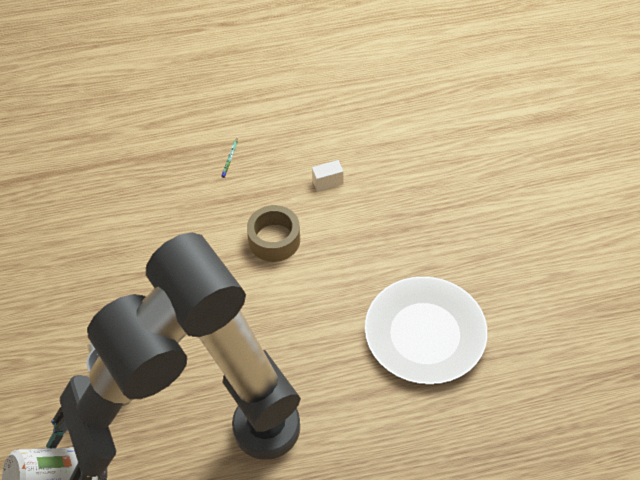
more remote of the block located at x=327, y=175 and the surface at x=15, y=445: block located at x=327, y=175
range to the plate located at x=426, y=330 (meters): 1.72
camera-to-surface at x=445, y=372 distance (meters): 1.66
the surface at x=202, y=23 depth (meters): 2.21
